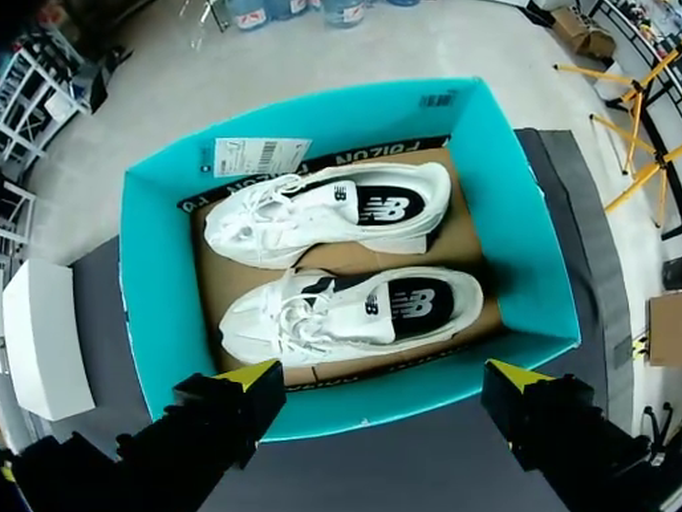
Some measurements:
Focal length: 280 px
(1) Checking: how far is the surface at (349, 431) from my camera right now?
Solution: I'd say 0.315 m.
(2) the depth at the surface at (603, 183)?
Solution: It's 1.077 m away.
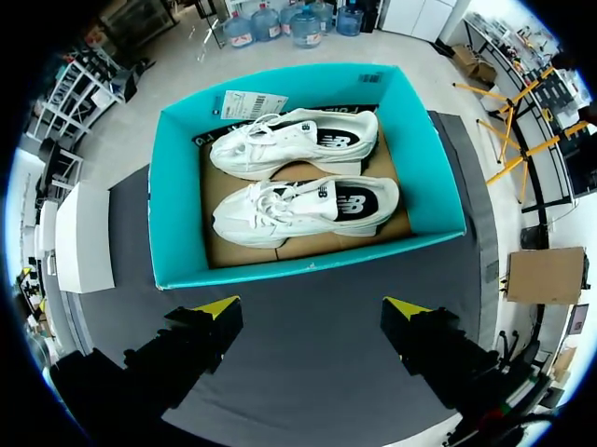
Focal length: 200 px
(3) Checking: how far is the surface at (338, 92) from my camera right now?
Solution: I'd say 0.285 m.
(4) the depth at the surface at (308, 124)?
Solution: It's 0.264 m away.
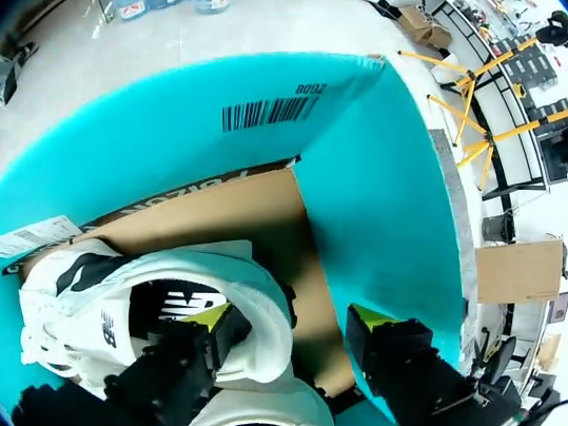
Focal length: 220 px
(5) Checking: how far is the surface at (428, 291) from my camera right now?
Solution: I'd say 0.083 m.
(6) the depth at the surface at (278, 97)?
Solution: It's 0.081 m away.
